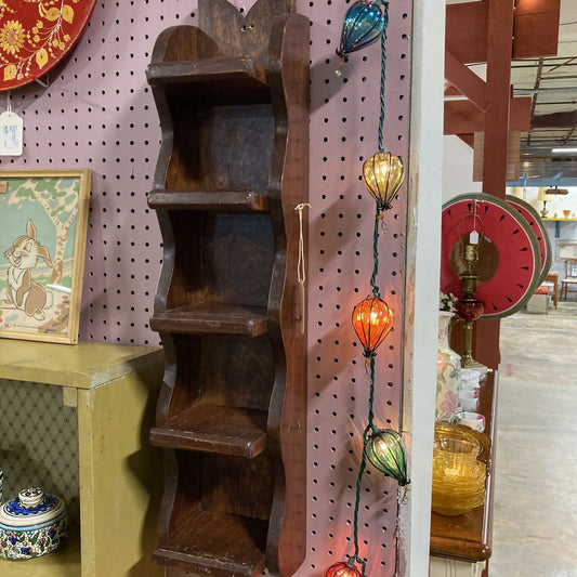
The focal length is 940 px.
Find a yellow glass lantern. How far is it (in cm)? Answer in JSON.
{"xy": [383, 178], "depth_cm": 129.4}
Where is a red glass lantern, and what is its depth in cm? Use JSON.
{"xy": [371, 323], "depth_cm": 132.3}
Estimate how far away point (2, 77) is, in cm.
157.5
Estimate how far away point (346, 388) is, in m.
1.427
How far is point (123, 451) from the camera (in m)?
1.413
